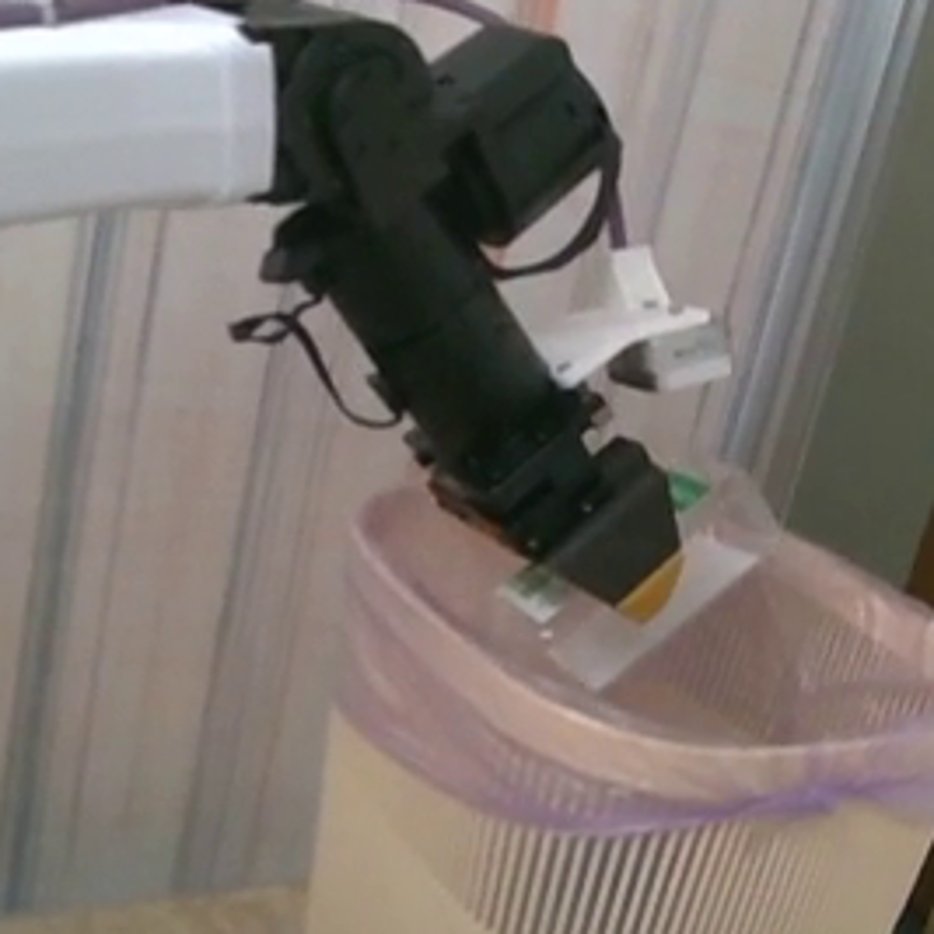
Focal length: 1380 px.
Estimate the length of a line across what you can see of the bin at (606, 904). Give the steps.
Physical size ≈ 24.3 cm
Opposite edges: (319, 842), (892, 913)
Size in pixels = √((892 − 319)² + (913 − 842)²) = 577 px
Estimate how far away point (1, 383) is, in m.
0.723
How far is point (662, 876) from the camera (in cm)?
48.7
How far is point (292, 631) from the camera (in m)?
0.858
